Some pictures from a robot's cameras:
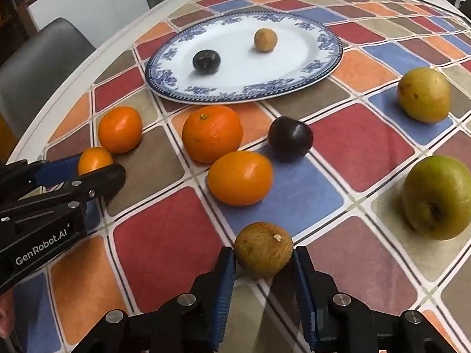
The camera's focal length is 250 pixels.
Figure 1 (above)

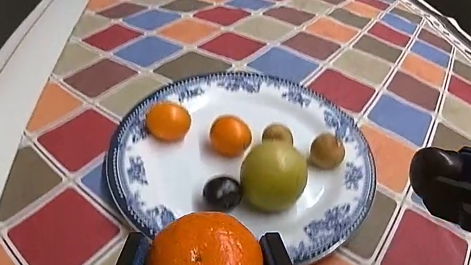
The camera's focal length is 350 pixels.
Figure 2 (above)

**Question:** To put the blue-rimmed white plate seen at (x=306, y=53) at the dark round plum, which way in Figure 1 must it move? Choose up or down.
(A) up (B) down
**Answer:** B

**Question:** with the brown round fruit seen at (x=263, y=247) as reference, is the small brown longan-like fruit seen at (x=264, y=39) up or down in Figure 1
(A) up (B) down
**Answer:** A

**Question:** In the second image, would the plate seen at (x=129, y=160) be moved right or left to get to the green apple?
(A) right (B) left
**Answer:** A

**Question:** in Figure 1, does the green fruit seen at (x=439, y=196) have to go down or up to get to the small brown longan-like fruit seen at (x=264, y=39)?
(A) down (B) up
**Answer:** B

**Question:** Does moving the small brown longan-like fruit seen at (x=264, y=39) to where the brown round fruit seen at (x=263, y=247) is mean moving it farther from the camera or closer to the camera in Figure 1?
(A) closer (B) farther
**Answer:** A

